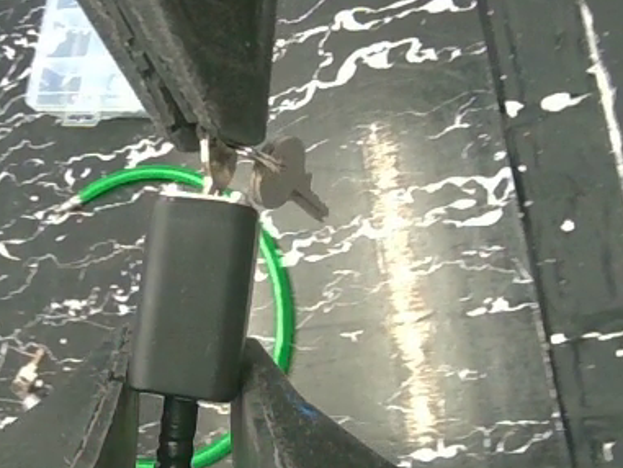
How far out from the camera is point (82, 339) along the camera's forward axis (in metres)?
0.64

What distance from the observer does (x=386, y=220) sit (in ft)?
1.85

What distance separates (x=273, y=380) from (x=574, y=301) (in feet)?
1.43

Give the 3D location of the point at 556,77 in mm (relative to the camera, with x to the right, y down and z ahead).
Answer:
(172, -111, 546)

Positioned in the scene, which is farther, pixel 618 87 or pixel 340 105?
pixel 340 105

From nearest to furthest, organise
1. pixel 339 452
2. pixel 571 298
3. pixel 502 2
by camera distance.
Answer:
pixel 339 452, pixel 571 298, pixel 502 2

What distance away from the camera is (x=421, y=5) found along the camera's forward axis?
59.3 centimetres

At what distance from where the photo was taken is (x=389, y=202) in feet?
1.86

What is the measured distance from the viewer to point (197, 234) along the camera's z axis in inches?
4.17

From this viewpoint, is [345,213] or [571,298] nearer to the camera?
[571,298]

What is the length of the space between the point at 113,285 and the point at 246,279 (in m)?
0.56

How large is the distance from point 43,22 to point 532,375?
21.48 inches

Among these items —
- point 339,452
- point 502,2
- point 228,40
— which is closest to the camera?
point 339,452

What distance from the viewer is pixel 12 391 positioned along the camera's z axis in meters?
0.66

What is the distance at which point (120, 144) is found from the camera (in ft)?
2.20

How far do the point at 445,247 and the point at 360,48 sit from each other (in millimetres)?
183

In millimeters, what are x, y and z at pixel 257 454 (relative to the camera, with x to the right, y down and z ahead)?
(-7, 29, 92)

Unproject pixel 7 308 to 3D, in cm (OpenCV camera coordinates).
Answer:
(-30.9, 7.5, 67.9)

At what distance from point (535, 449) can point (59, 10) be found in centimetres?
57.4

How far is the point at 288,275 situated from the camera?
1.909 ft

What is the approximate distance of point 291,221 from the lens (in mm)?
591
